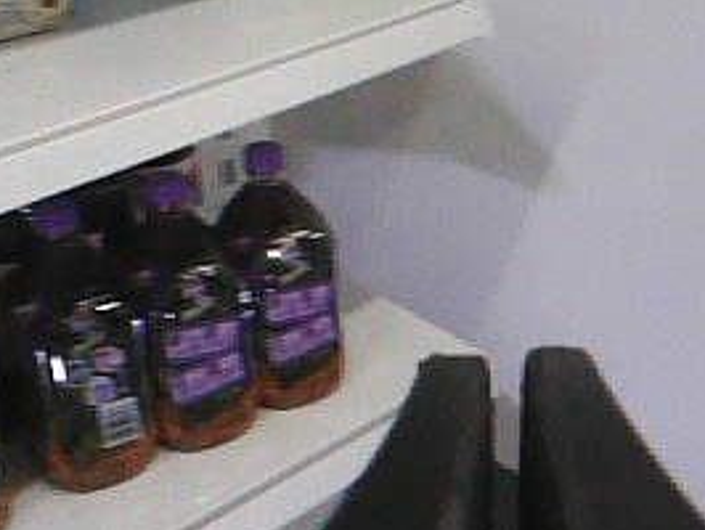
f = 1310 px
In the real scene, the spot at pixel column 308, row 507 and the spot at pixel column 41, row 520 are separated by 181 mm, point to point.
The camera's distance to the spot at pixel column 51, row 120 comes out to 778 mm.
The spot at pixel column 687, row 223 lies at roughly 1079 mm from the camera.
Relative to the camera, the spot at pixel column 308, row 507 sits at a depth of 976 mm.
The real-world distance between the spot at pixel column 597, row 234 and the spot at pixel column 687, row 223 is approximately 101 mm.
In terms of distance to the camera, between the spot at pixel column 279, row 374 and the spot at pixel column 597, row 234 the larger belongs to the spot at pixel column 597, row 234.
